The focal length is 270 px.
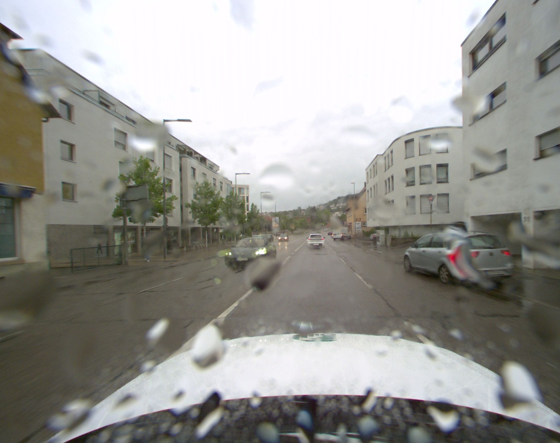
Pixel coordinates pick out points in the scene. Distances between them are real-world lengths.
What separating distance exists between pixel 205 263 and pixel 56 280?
6335 mm

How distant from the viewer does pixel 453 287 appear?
6.71 metres

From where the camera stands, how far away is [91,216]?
79.4 feet

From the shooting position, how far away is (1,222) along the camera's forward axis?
11.8 metres

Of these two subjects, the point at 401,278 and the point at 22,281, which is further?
the point at 22,281

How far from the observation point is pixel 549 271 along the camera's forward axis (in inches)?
346

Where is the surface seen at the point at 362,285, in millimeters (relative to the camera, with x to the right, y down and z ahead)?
(2370, 1792, 7268)

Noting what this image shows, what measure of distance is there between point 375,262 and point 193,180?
3629 centimetres

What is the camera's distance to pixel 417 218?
81.8ft

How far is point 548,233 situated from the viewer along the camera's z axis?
8.89 m

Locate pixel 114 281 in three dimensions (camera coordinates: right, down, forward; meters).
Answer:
(-6.13, 2.23, 10.77)

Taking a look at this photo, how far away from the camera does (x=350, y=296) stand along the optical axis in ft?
20.7

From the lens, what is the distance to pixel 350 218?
6007cm

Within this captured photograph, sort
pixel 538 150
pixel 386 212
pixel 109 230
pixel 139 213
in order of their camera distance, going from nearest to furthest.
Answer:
pixel 538 150 → pixel 139 213 → pixel 109 230 → pixel 386 212

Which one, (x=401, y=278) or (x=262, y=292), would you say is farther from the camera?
(x=401, y=278)

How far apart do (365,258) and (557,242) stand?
27.1 feet

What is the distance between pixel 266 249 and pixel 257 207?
162ft

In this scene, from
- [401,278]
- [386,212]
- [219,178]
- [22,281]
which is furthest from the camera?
[219,178]

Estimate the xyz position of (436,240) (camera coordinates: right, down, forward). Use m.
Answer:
(4.50, 0.53, 7.16)

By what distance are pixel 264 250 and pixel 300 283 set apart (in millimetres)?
5588

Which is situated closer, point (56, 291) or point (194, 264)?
point (56, 291)

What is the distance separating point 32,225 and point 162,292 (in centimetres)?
728

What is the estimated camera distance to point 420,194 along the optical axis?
973 inches
